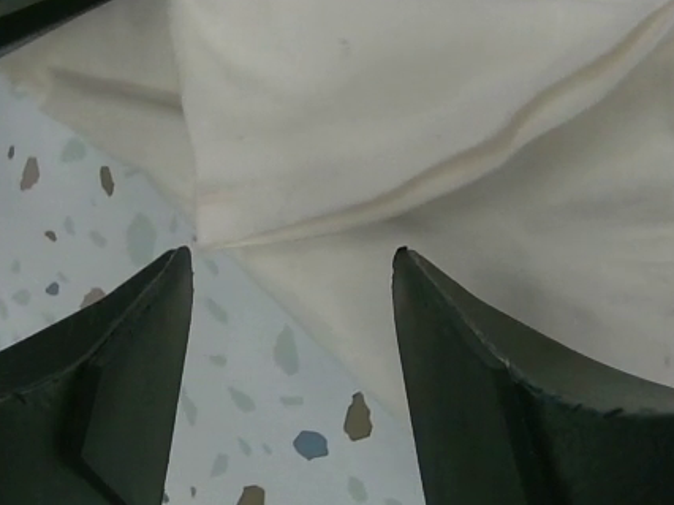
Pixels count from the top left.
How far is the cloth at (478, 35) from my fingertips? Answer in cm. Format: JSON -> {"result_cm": 9.5}
